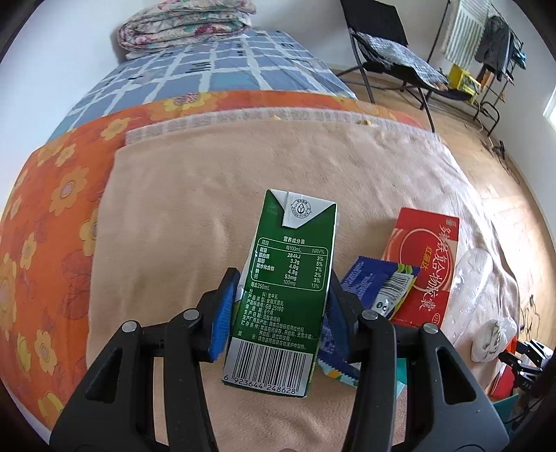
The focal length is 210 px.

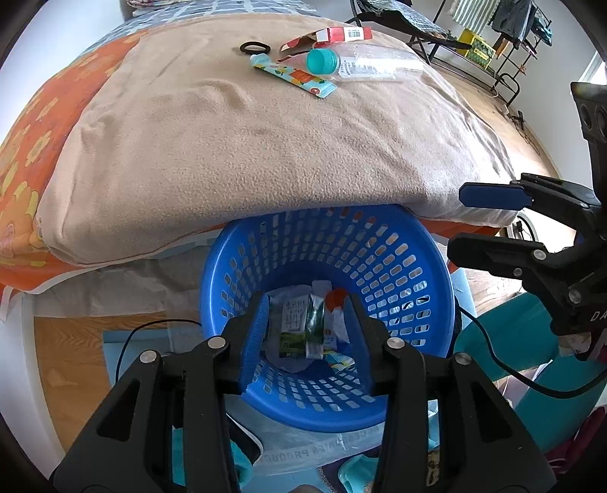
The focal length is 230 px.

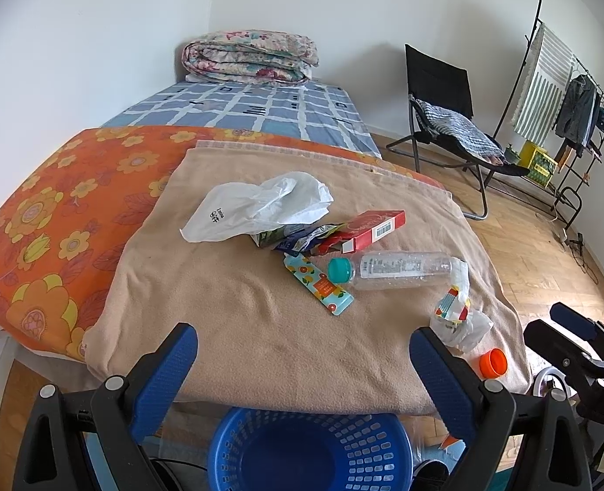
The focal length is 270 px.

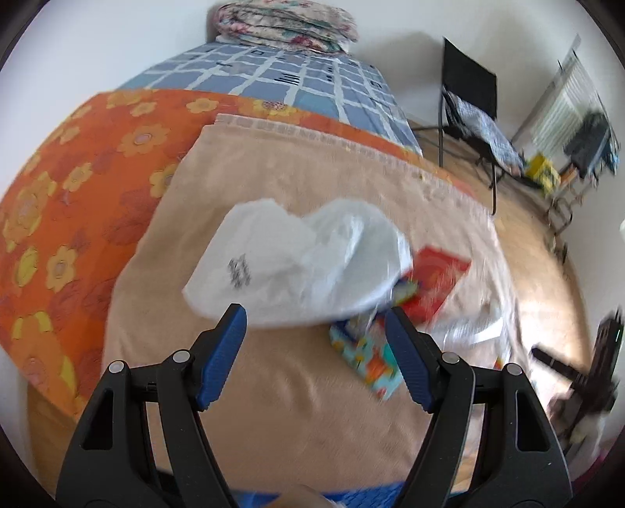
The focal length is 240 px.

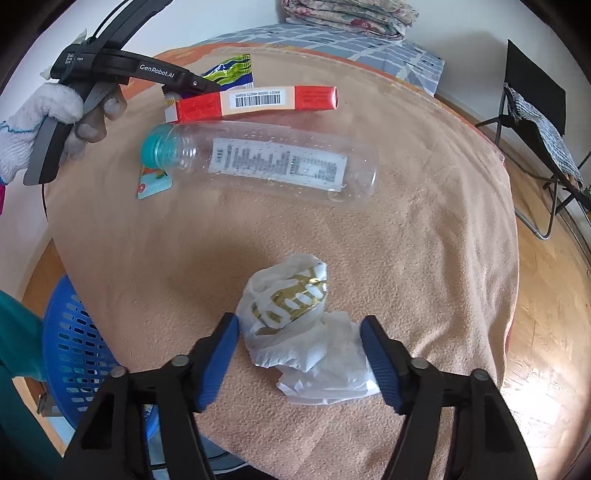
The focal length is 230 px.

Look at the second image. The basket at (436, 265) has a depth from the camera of 23.3 cm.
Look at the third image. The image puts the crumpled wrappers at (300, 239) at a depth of 34.9 cm.
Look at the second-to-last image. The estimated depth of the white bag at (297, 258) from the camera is 18.0 cm.
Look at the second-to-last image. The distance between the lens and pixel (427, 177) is 45.7 cm.
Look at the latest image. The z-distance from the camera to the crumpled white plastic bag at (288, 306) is 10.2 cm.
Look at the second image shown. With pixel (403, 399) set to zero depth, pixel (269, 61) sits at 16.6 cm.
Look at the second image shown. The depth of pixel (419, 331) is 23.5 cm.
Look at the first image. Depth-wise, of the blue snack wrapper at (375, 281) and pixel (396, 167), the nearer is the blue snack wrapper at (375, 281).
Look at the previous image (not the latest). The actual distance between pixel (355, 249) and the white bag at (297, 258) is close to 4.9 cm.
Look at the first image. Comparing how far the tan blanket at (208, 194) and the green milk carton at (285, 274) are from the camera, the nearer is the green milk carton.
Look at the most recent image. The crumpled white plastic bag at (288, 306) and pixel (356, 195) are 11.9 cm apart.
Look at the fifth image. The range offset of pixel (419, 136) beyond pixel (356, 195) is 5.2 cm.
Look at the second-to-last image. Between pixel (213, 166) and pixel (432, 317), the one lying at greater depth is pixel (213, 166).
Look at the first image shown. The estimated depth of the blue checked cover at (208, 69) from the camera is 52.4 cm.
